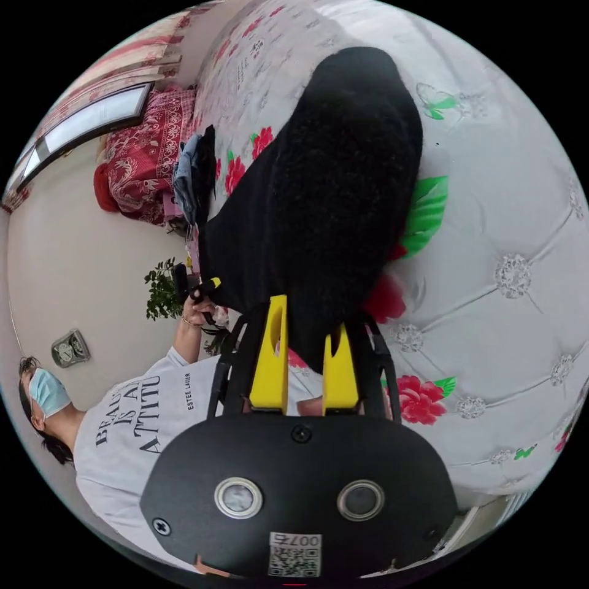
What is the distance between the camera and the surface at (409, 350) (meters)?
approx. 0.164 meters
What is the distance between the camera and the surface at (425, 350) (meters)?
approx. 0.148 meters
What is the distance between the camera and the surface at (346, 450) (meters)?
approx. 0.039 meters
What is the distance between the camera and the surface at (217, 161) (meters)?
approx. 0.473 meters
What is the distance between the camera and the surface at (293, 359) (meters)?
approx. 0.390 meters
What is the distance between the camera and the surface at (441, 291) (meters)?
approx. 0.124 meters
